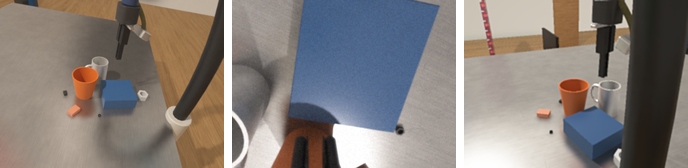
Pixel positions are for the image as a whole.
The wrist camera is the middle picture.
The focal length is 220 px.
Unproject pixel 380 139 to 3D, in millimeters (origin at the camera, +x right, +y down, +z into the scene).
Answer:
(46, 71, 282)

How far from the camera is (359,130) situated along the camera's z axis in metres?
0.274

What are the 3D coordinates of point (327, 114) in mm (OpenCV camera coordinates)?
(-16, 30, 212)

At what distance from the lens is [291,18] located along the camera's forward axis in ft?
0.734

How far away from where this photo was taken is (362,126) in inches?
8.68

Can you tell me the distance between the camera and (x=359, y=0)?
0.604 ft

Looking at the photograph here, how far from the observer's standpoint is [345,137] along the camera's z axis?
275 mm

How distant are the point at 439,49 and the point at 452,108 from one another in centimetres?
7.6

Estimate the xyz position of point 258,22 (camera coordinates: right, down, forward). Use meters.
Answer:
(-0.086, -0.062, 0.220)

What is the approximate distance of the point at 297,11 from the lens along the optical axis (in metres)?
0.222

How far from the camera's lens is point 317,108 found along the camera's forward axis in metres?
0.208

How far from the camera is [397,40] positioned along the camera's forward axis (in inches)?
7.80

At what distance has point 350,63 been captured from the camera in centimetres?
19.9
